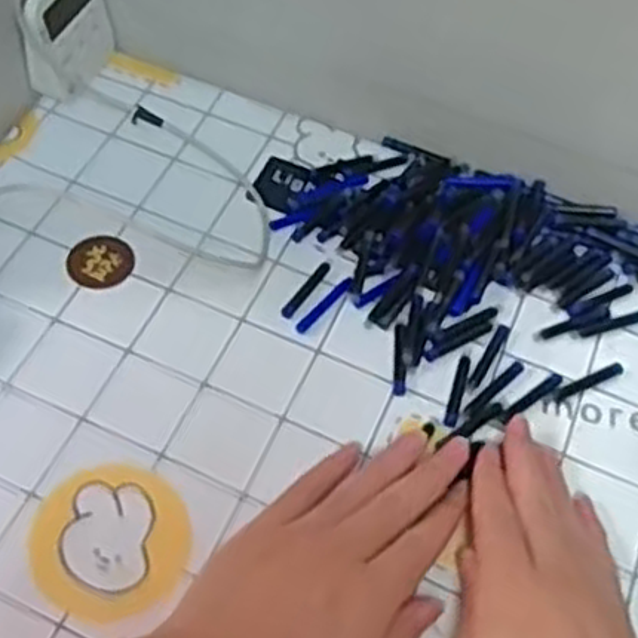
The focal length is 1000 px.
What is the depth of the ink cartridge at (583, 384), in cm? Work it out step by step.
Edge pixels: (551, 399), (622, 366)
Real span: about 4.4 cm
Span in pixels = sqrt((622 - 551)^2 + (399 - 366)^2) = 78 px
Depth = focal length * real span / span in pixels = 1000 * 4.4 / 78 = 56.4 cm
